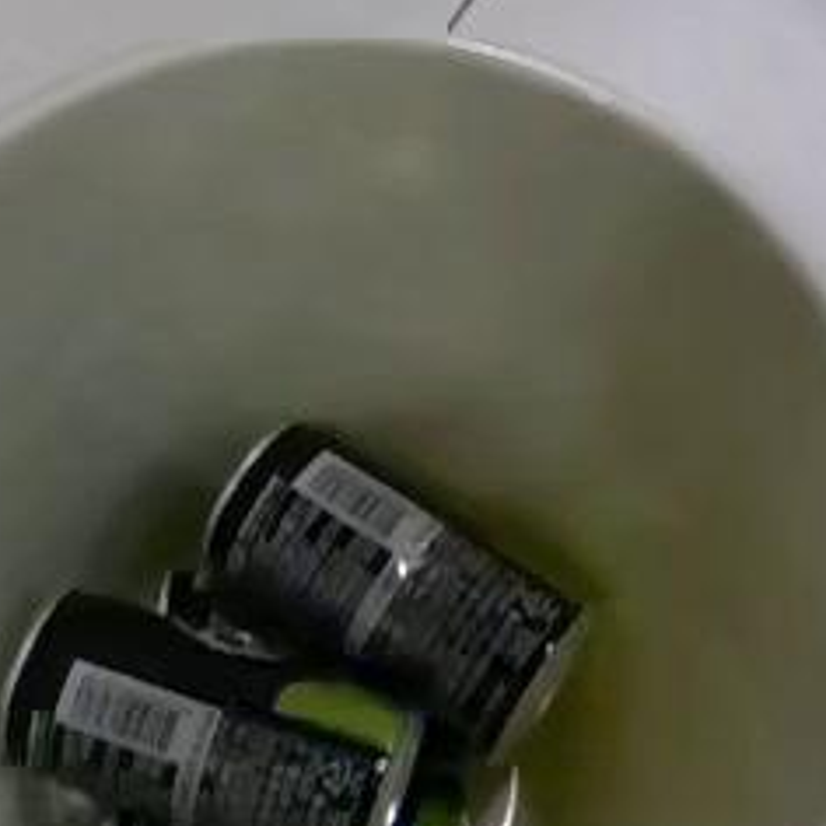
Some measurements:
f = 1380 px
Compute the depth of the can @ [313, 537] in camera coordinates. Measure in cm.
38.3 cm
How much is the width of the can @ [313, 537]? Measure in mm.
47 mm
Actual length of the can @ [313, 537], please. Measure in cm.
10.8 cm
